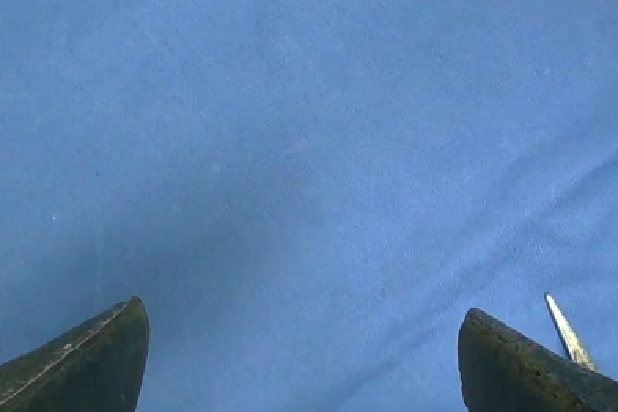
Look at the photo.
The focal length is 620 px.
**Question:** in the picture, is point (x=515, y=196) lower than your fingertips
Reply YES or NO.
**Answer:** NO

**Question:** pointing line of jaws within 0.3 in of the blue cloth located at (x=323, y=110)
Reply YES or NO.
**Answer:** NO

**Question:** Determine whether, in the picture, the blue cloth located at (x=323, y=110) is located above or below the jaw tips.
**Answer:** above

